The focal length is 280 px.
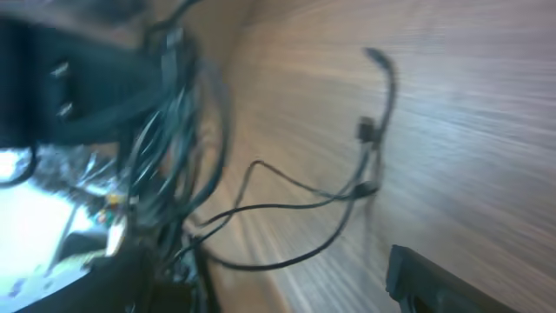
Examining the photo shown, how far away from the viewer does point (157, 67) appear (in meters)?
0.147

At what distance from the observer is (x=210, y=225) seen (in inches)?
20.59

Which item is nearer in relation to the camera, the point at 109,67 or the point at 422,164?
the point at 109,67

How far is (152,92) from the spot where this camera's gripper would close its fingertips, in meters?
0.108

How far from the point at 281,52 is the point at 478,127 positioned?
397 millimetres

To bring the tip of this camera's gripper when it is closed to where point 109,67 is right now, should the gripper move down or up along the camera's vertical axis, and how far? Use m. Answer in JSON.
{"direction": "up", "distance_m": 0.081}

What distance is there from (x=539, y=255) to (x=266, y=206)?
0.285 metres

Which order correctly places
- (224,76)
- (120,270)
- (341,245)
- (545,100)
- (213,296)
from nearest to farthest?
(120,270) < (545,100) < (341,245) < (213,296) < (224,76)

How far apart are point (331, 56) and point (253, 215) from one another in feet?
0.818

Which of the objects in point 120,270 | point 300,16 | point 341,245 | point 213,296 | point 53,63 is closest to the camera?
point 120,270

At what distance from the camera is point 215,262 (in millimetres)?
458

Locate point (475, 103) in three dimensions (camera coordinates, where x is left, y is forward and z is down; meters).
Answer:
(-0.150, 0.209, -0.039)

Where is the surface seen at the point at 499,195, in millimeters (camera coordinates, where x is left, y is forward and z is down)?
(-143, 177, 25)

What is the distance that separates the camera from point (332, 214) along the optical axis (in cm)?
28.7

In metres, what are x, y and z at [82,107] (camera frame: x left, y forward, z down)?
(0.102, 0.147, -0.026)

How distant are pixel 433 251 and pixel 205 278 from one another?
35.5 cm

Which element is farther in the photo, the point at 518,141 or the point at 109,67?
the point at 518,141

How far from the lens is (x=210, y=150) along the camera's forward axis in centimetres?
66.5

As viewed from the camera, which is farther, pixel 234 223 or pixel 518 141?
pixel 234 223

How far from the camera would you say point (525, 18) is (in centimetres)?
20.1

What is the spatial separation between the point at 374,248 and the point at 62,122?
23.5cm

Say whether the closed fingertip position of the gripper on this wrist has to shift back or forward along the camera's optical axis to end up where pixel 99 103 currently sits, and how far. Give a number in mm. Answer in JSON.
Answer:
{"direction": "forward", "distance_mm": 53}

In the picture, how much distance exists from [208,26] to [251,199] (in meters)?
0.573

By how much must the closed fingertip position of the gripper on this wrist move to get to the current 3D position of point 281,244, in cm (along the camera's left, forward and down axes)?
(-0.8, 24.1, 7.1)

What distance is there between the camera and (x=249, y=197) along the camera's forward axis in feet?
1.439

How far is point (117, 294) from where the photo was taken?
7.2 centimetres

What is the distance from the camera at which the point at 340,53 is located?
37.1cm
